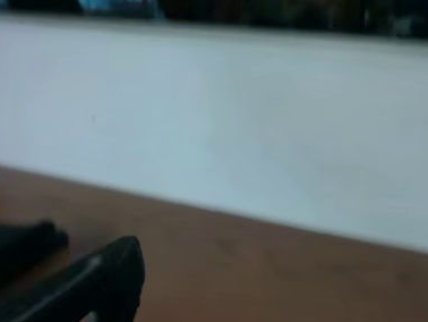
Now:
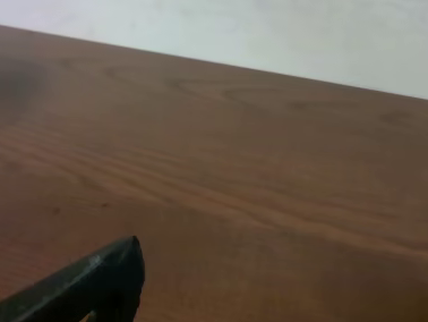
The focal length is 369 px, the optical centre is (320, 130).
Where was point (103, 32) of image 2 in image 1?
[163, 191]
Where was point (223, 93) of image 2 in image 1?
[261, 253]
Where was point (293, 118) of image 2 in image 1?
[320, 280]
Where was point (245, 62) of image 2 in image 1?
[278, 219]
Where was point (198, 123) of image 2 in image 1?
[242, 288]
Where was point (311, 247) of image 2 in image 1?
out of view
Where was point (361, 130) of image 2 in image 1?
[378, 292]
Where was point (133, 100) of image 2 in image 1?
[189, 264]
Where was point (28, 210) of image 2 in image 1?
out of view
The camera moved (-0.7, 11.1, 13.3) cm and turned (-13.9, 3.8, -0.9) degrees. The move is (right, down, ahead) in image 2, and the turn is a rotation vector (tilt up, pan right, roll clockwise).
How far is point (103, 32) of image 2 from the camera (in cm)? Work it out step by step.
Same point in image 1: (163, 191)
Lens distortion: small
Corrected for the turn = (163, 191) rotated by (13.9, -3.8, 0.9) degrees = (135, 99)
Parallax in y = 99 - 32 = 67 px
Pixels from centre = 99 - 130 = -31 px
Depth = (focal length * move down - pixels from centre * move ahead) / parallax = (369 * 11.1 - (-31) * 13.3) / 67 = (4095.9 - (-412.3)) / 67 = 4508.2 / 67 = 67.3 cm
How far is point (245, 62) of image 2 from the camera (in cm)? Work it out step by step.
Same point in image 1: (278, 219)
Lens distortion: small
Corrected for the turn = (278, 219) rotated by (13.9, -3.8, 0.9) degrees = (254, 127)
Parallax in y = 127 - 62 = 65 px
Pixels from centre = 127 - 130 = -3 px
Depth = (focal length * move down - pixels from centre * move ahead) / parallax = (369 * 11.1 - (-3) * 13.3) / 65 = (4095.9 - (-39.9)) / 65 = 4135.8 / 65 = 63.6 cm
